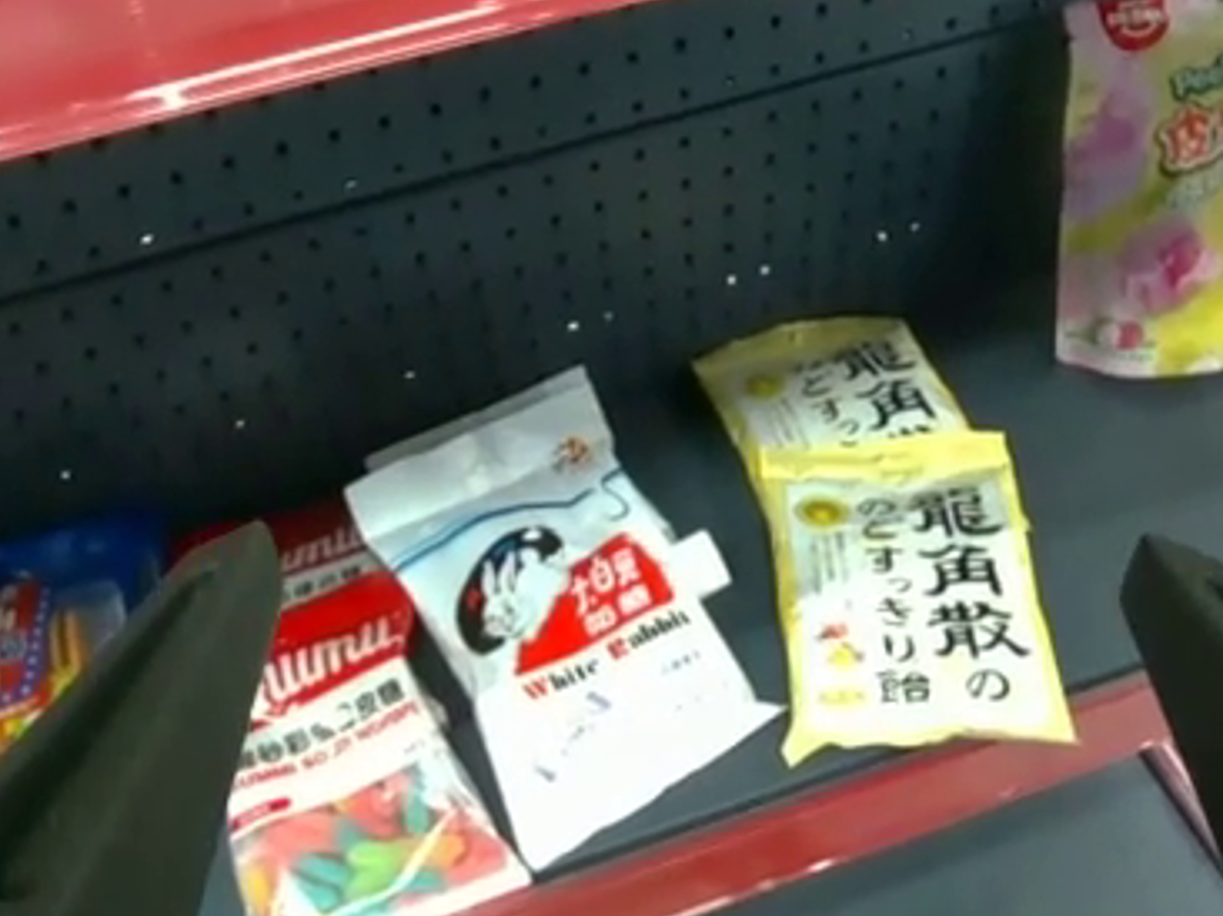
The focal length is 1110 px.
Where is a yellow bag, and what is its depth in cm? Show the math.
Location: (920, 653)
Endpoints: (781, 606), (1034, 584)
Size in pixels = √((1034 - 781)² + (606 - 584)²) = 254 px
Actual size ≈ 12.4 cm
Distance = focal length · actual size / size in pixels = 1110 · 12.4 / 254 = 54.2 cm
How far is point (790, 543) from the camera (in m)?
0.570
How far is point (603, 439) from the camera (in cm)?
59.0
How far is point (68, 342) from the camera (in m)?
0.542
